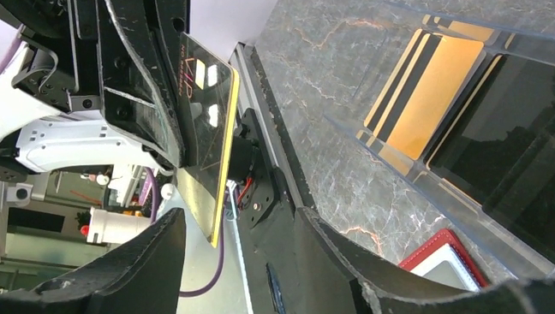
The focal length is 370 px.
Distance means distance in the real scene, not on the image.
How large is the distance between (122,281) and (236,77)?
8.5 cm

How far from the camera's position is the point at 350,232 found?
0.338m

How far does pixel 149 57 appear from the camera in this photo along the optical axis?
18.9 cm

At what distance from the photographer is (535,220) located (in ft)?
0.656

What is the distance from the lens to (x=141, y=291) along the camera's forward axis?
8.0 cm

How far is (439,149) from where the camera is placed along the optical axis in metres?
0.271

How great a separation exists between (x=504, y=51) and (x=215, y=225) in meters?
0.220

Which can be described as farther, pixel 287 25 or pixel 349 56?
pixel 287 25

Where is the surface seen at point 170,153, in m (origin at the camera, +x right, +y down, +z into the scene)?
(-0.055, -0.002, 0.185)

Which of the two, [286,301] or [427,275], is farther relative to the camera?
[286,301]

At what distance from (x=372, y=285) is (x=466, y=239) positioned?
0.203 meters

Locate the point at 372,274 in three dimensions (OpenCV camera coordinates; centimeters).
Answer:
(2.0, 2.6, 8.1)

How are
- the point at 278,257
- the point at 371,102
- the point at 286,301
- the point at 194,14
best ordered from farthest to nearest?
the point at 194,14, the point at 278,257, the point at 286,301, the point at 371,102

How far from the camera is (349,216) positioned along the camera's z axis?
34.5 cm

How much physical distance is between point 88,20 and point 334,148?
259 mm

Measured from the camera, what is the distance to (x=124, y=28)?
0.618ft

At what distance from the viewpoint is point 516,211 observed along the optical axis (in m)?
0.208
